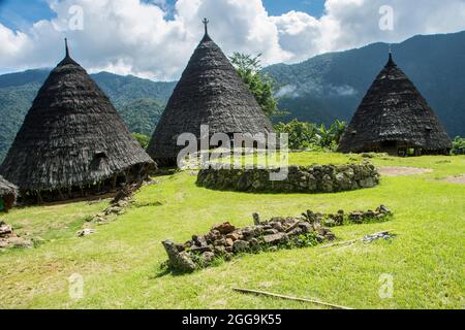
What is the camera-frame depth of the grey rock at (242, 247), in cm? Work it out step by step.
Opposite edges: (232, 246), (249, 246)
Real size across the line of sight: about 27.7 cm
Apparent size = 249 - 232 = 17 px
Focal length: about 370 px
Depth = focal length * real size / apparent size = 370 * 27.7 / 17 = 602.9 cm
